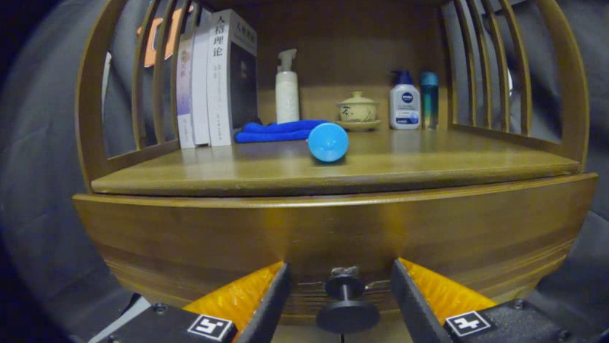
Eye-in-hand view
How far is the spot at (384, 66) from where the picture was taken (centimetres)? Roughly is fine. The spot at (384, 66) sits about 43 cm away.
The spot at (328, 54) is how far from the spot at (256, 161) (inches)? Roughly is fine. About 15 in.
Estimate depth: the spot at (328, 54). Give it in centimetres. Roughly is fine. Maybe 44 cm.
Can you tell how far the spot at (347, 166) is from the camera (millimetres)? Somewhere near 157 mm.
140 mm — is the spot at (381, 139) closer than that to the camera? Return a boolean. false
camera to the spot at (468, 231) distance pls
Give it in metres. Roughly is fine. Maybe 0.12 m.
